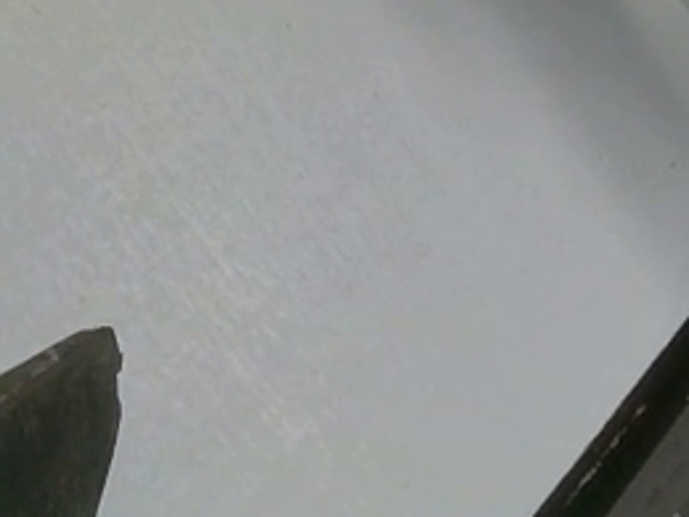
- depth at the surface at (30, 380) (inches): 5.0
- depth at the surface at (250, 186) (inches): 13.5
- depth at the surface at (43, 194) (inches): 12.1
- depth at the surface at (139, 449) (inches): 12.5
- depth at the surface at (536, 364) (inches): 15.8
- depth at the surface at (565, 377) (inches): 16.1
